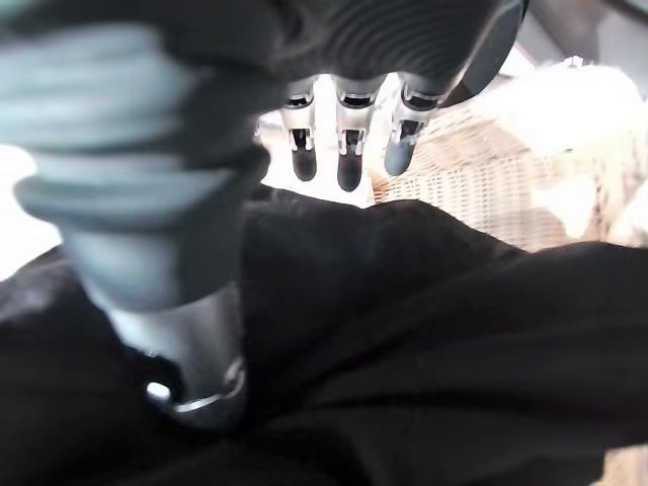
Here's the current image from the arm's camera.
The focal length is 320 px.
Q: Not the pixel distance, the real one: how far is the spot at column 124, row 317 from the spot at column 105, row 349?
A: 1.1 inches
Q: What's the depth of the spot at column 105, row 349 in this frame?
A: 4.1 inches
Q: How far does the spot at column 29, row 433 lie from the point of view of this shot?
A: 3.5 inches
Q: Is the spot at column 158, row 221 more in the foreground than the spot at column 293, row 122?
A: Yep
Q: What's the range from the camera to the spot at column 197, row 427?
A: 3.9 inches
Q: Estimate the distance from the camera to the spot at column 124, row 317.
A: 3.4 inches
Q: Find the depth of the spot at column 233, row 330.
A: 3.8 inches
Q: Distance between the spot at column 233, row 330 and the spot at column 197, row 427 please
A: 1.3 inches
